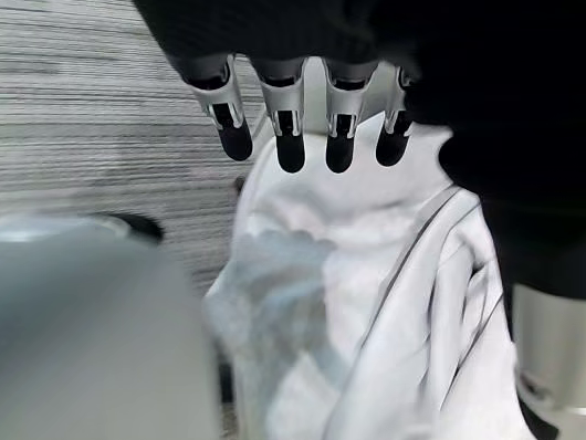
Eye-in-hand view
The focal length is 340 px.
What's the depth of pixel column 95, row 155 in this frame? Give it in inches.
21.4

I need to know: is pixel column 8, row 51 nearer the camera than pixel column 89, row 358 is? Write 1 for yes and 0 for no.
0

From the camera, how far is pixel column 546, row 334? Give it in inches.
2.3

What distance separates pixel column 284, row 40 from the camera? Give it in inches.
2.7

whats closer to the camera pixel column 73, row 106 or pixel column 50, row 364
pixel column 50, row 364

